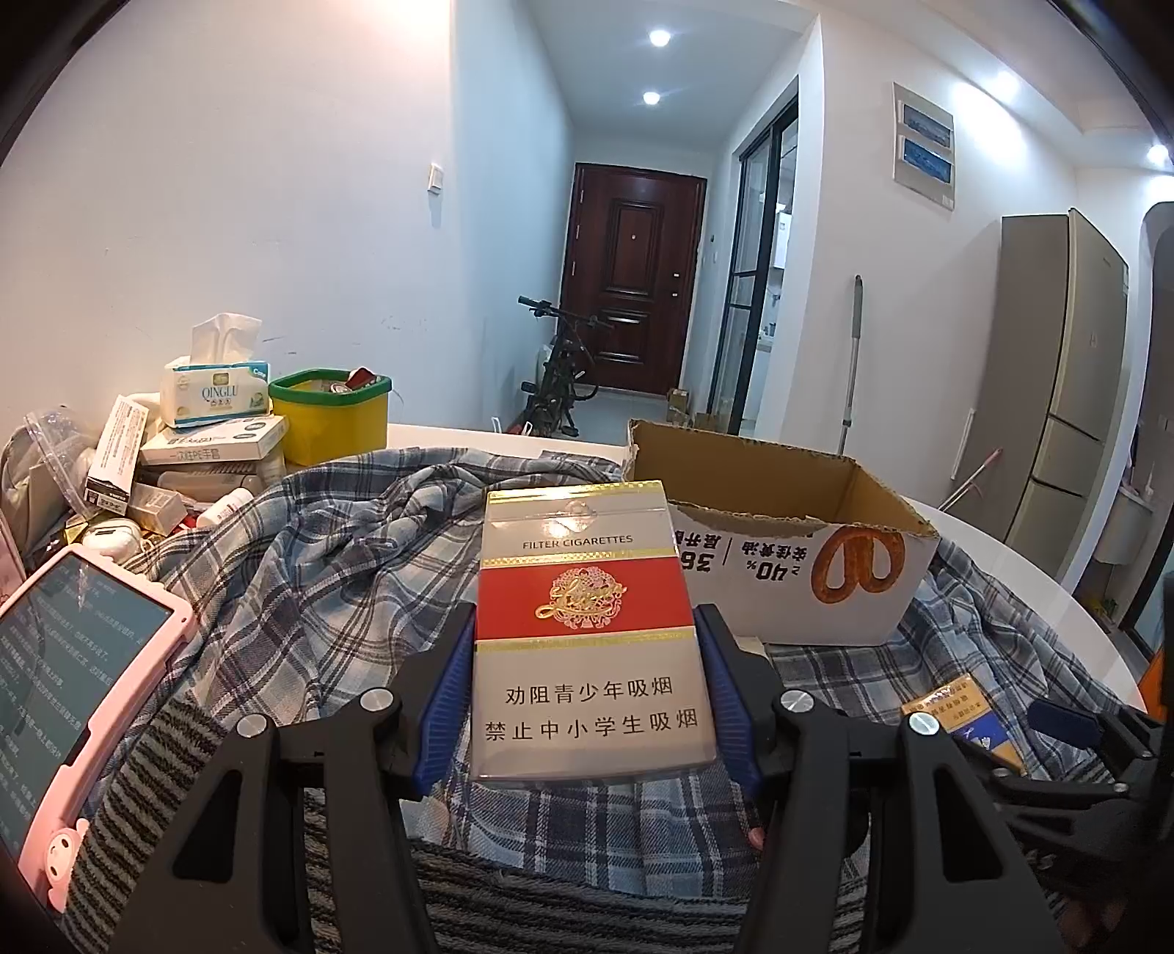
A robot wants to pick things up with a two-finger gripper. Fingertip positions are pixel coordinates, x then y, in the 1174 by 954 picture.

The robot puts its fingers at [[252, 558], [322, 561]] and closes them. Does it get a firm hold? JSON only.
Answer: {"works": true}

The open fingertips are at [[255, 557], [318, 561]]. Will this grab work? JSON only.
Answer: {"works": true}

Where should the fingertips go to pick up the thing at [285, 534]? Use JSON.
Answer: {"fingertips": [[239, 572], [327, 585]]}

